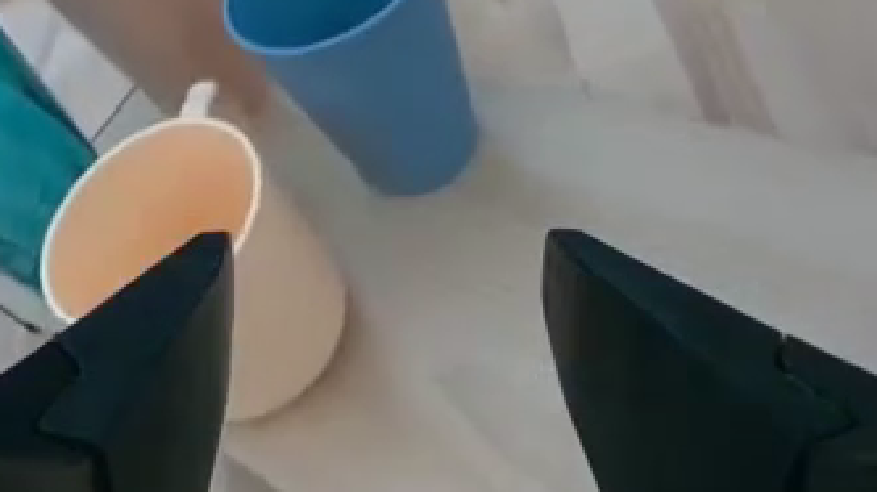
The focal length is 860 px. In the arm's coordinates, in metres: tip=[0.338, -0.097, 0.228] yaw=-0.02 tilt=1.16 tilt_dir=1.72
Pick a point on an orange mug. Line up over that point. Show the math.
Orange mug: at (288, 303)
Where the gripper would land: below the image
Error right in the image ~ -0.075 m
Error up in the image ~ 0.096 m
Image right, in the arm's axes = (cos(yaw), sin(yaw)) = (cos(-0.02), sin(-0.02)) = (1.000, -0.020)
Image up, in the arm's axes = (-sin(yaw), cos(yaw)) = (0.020, 1.000)
Move = error right * image right + error up * image up = -0.075 * (1.000, -0.020) + 0.096 * (0.020, 1.000) = (-0.073, 0.098) m
Goal = tip + move = (0.338, -0.097) + (-0.073, 0.098) = (0.265, 0.001) m
Distance to move = sqrt((-0.073)**2 + 0.098**2) = 0.122 m
Already lined up (within 0.02 m)? 0.122 >= 0.02, so no
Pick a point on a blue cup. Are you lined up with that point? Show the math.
Blue cup: at (362, 40)
Where the gripper would land: below the image
Error right in the image ~ -0.028 m
Error up in the image ~ 0.152 m
Image right, in the arm's axes = (cos(yaw), sin(yaw)) = (cos(-0.02), sin(-0.02)) = (1.000, -0.020)
Image up, in the arm's axes = (-sin(yaw), cos(yaw)) = (0.020, 1.000)
Move = error right * image right + error up * image up = -0.028 * (1.000, -0.020) + 0.152 * (0.020, 1.000) = (-0.025, 0.153) m
Goal = tip + move = (0.338, -0.097) + (-0.025, 0.153) = (0.313, 0.056) m
Distance to move = sqrt((-0.025)**2 + 0.153**2) = 0.155 m
Lined up (within 0.02 m)? 0.155 >= 0.02, so no
